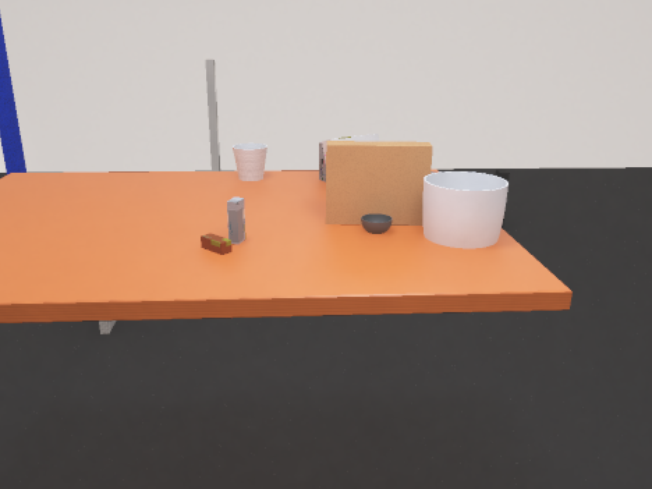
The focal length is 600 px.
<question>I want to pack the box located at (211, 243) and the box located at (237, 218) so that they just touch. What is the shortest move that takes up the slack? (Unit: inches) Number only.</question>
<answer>0.9</answer>
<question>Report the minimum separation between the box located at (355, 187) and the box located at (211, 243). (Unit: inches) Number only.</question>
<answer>8.1</answer>
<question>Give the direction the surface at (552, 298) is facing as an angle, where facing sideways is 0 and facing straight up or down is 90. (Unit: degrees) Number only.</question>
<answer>2</answer>
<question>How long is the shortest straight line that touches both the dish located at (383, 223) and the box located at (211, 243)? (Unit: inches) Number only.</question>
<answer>9.1</answer>
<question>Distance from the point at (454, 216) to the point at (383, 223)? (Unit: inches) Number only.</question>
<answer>4.9</answer>
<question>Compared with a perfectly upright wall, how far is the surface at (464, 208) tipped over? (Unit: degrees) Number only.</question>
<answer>1</answer>
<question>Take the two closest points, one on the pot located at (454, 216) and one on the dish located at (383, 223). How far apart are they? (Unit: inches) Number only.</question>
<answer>2.0</answer>
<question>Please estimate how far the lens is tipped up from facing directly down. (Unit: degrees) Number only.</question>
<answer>70</answer>
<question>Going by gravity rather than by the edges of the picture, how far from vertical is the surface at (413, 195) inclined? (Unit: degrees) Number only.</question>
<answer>0</answer>
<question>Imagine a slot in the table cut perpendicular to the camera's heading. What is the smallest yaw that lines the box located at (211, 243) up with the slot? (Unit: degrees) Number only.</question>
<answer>41</answer>
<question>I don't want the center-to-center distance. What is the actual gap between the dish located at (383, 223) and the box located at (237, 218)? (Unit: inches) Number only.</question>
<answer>7.8</answer>
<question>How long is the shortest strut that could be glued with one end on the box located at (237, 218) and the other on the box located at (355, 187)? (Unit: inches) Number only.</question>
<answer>6.2</answer>
